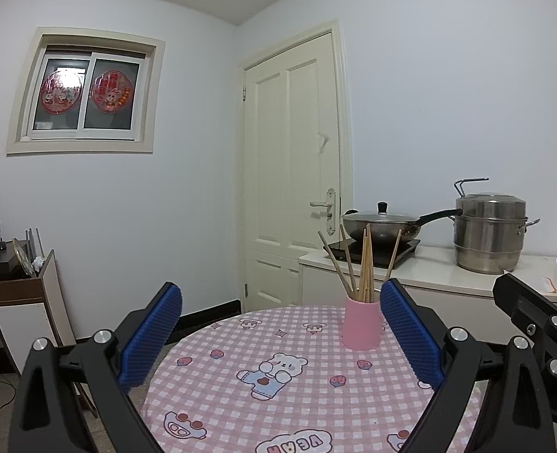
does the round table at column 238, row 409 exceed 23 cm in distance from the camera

Yes.

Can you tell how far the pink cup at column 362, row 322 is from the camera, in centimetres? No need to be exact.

43 cm.

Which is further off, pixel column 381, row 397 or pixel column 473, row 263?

Pixel column 473, row 263.

